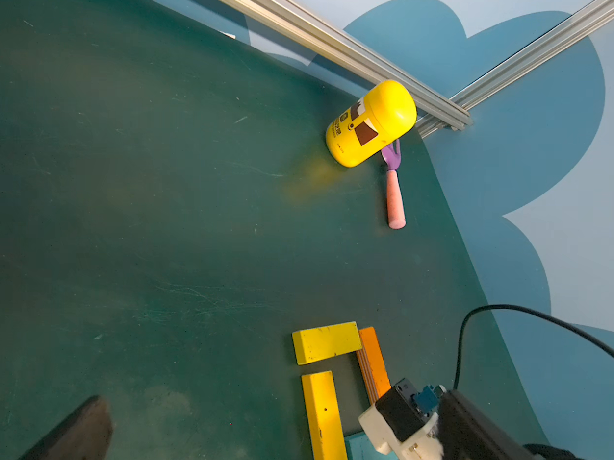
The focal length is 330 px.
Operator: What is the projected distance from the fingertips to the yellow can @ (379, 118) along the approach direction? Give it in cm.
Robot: 35.7
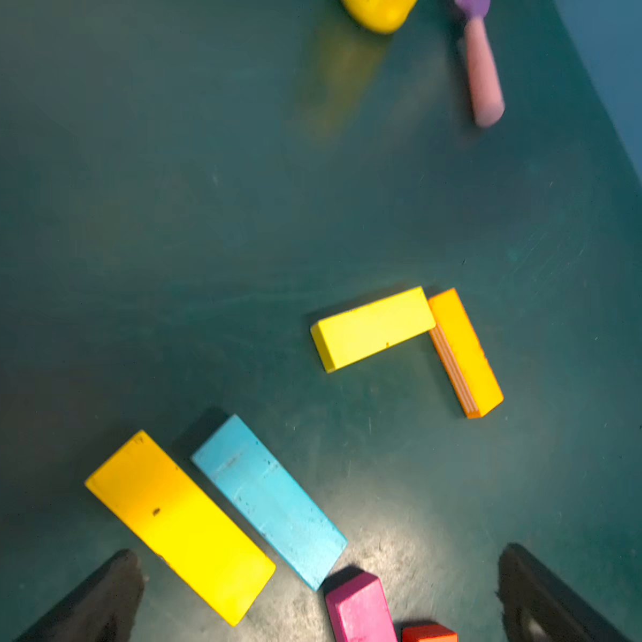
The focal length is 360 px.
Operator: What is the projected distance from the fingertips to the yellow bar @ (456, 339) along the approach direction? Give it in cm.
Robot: 16.0
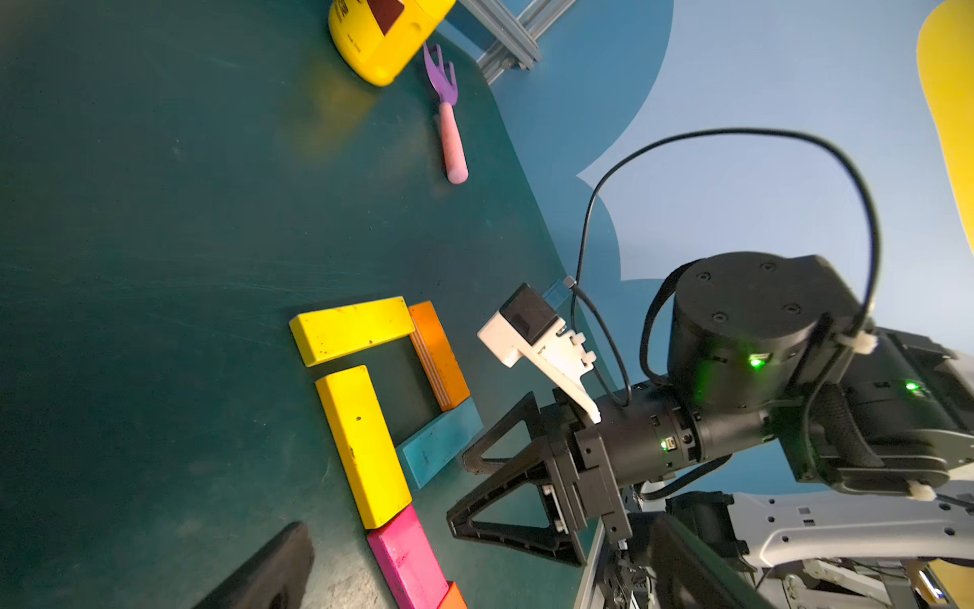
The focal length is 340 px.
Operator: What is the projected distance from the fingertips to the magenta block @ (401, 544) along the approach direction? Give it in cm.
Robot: 6.4
